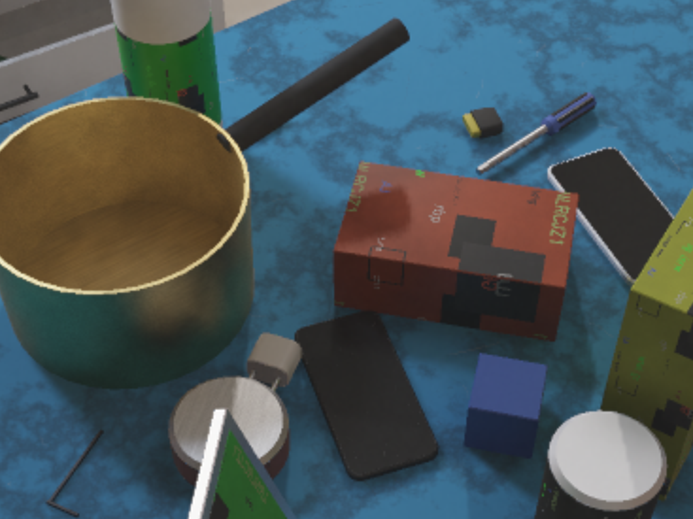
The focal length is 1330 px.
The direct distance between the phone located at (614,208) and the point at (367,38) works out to 25 cm.
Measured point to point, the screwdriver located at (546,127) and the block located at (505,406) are 33 cm apart.
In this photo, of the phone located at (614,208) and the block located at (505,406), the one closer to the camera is the block.
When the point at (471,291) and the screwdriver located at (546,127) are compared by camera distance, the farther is the screwdriver located at (546,127).
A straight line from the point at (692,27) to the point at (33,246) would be 65 cm long.
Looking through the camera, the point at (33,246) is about 108 cm away.
